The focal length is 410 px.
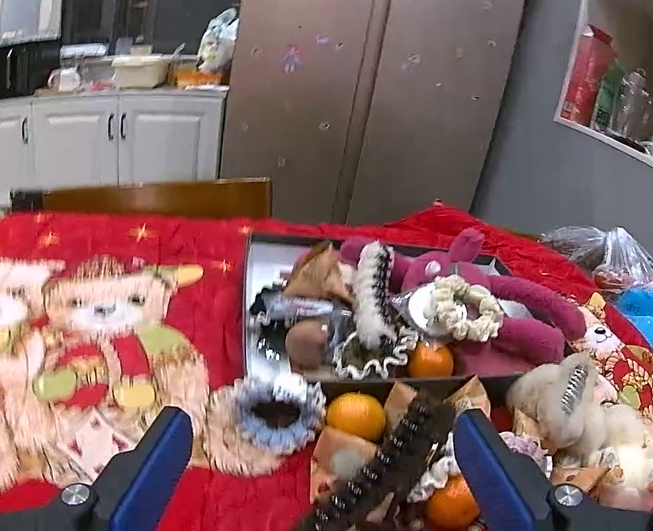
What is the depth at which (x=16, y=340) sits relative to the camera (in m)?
0.275

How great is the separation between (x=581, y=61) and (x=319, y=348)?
1204mm

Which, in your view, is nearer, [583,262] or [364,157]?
[583,262]

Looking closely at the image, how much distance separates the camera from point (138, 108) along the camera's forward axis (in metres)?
1.461

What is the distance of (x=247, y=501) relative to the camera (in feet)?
0.700

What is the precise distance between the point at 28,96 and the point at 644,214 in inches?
87.52

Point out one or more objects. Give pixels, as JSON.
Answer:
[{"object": "box", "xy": [252, 306]}]

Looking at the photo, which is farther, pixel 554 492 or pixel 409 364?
pixel 409 364

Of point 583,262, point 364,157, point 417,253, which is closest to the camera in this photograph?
point 417,253

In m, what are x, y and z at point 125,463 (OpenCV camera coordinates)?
(-0.048, 0.046, 0.079)

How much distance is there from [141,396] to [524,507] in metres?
0.271

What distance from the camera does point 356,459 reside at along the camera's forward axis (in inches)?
8.75

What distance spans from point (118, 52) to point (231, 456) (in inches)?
83.85

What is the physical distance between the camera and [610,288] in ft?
1.828

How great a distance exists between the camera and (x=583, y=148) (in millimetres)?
959

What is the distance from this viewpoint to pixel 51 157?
1455mm

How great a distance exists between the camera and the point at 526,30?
1.141 metres

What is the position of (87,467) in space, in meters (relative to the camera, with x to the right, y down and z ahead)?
(-0.153, 0.126, 0.202)
